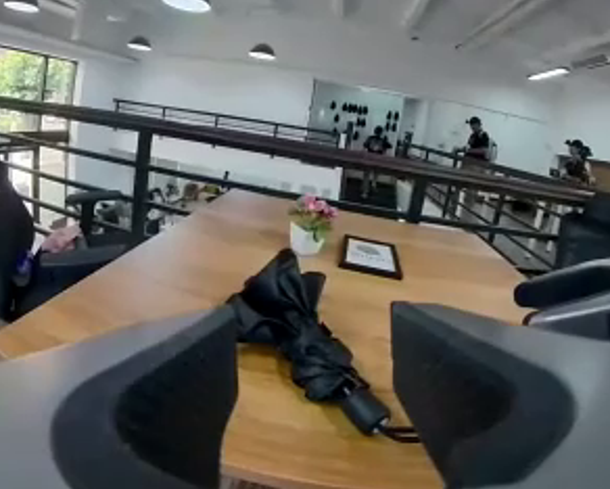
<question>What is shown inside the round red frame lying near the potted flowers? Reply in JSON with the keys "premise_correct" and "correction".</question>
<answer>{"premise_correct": false, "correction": "The frame near the potted flowers is rectangular and black, not round and red; it holds a white sheet with a grey design."}</answer>
<question>closer to camera: the umbrella at (306, 335) or the surface at (431, 343)?</question>
<answer>The surface at (431, 343).</answer>
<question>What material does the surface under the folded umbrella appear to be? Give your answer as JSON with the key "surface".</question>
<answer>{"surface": "wood-look tabletop"}</answer>
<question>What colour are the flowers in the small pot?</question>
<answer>The flowers are pink.</answer>
